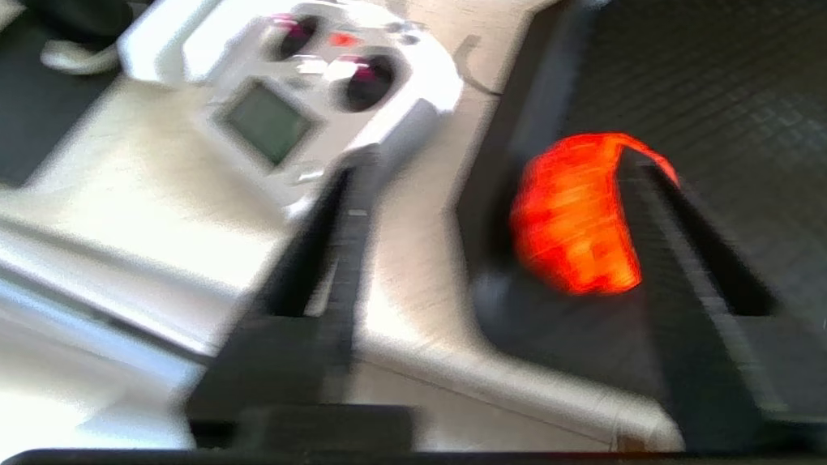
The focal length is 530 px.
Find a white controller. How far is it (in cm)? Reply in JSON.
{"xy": [335, 78], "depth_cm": 37.6}
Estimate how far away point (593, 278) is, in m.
0.27
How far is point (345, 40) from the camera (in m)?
0.39
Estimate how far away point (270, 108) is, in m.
0.38
